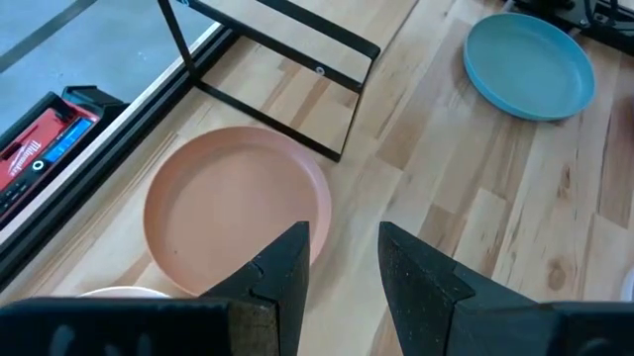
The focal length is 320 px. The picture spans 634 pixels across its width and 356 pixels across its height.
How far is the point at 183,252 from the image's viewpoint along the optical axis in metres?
0.319

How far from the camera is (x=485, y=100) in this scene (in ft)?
1.427

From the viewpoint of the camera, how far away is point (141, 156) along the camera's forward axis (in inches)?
13.99

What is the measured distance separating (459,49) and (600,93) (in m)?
0.213

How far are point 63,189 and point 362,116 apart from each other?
334 mm

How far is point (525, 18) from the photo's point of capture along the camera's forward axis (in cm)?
48.2

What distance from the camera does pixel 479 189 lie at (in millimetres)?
380

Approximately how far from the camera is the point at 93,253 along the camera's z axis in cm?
31.1

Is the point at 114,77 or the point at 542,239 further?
the point at 114,77

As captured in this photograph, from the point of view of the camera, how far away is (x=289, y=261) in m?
0.075

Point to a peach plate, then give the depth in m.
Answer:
(233,207), 0.342 m

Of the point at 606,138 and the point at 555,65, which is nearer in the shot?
the point at 606,138

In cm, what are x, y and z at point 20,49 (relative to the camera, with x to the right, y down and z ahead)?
(-135.5, -59.5, 144.3)

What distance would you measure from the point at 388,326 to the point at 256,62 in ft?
1.157

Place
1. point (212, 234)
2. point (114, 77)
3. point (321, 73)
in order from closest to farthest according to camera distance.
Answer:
point (321, 73) → point (212, 234) → point (114, 77)

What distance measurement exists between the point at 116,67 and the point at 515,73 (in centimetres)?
160.8

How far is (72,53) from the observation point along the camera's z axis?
57.51 inches

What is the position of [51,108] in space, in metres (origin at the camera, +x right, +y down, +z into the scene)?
(-0.706, -0.191, 0.835)
